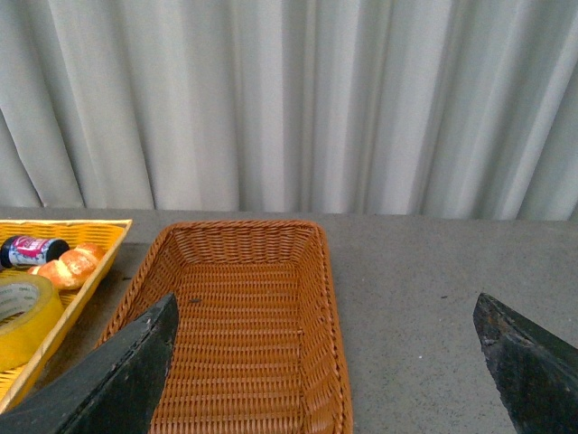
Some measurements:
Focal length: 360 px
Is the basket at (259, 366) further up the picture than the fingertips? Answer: no
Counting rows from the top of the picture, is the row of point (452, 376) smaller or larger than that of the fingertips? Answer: larger
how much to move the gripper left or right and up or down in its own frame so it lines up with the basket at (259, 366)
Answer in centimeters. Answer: left: 4.2 cm and down: 27.2 cm
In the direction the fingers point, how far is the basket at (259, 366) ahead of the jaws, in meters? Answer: about 0.190 m
